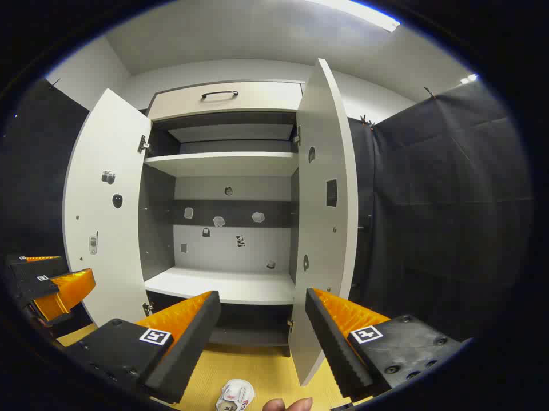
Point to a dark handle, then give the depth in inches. (220, 94), 18.0 in
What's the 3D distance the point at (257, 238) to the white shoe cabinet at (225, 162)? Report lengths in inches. ~14.4 in.
